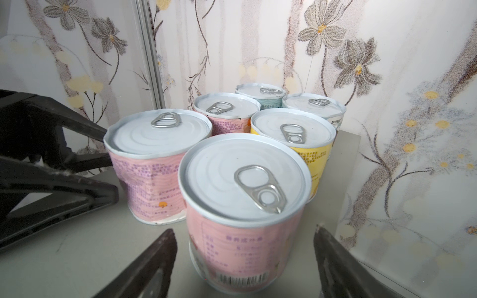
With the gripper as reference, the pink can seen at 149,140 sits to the left.
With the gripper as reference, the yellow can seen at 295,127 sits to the right.
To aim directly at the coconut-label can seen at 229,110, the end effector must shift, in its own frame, up.
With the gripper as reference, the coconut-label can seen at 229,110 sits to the left.
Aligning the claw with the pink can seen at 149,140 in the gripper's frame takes 6.6 cm left and 3.5 cm up.
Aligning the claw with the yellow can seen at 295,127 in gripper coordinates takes 4.8 cm right and 3.1 cm up.
